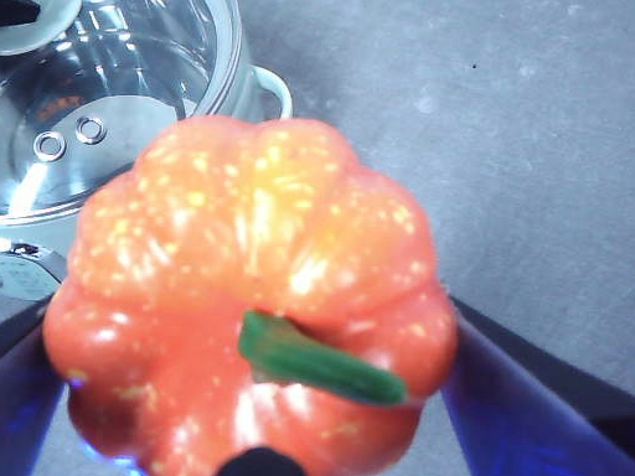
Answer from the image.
What is the depth gap between the gripper fingertips and the pot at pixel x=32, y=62, along the approach direction only, in cm? Just the number. -> 33.1
Which gripper-frame move puts the fingers right at the pumpkin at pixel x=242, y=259, in cm? -> left: 0.1, up: 3.1, back: 3.7
What direction, left or right, puts the gripper in line with the pot? -> left
